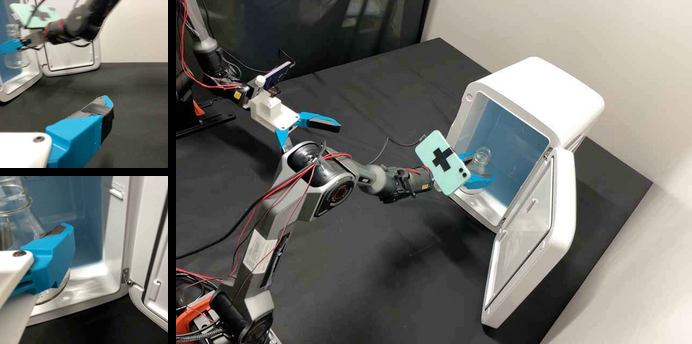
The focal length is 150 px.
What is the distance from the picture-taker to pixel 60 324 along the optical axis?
26.7 cm

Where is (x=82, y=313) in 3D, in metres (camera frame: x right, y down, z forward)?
(-0.003, 0.097, 0.278)

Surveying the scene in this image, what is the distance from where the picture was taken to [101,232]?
0.950 ft

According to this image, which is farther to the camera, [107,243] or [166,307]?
[107,243]

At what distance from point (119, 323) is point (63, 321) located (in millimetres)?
96

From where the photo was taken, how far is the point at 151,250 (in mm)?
183

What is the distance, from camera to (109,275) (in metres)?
0.294

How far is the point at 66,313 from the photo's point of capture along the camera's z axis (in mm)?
272

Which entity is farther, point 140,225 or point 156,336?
point 156,336

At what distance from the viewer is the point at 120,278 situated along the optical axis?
0.252 metres

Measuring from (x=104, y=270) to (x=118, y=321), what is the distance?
0.101m

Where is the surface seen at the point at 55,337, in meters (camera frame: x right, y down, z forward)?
(-0.046, 0.124, 0.251)

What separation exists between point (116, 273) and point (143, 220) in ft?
0.361

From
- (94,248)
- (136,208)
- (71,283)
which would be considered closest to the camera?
(136,208)

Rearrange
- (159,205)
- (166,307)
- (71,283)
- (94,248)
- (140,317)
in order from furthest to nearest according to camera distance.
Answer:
(94,248) → (71,283) → (140,317) → (166,307) → (159,205)

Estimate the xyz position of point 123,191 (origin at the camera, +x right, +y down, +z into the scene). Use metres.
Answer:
(0.046, -0.079, 0.174)

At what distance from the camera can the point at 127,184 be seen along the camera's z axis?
0.164 metres

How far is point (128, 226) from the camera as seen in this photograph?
7.59 inches

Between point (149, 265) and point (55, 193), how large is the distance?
0.268 m

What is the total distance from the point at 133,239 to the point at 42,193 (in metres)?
0.245

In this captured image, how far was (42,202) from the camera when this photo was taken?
1.173 feet

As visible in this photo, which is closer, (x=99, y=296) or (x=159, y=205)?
(x=159, y=205)

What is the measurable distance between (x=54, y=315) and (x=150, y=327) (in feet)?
0.532
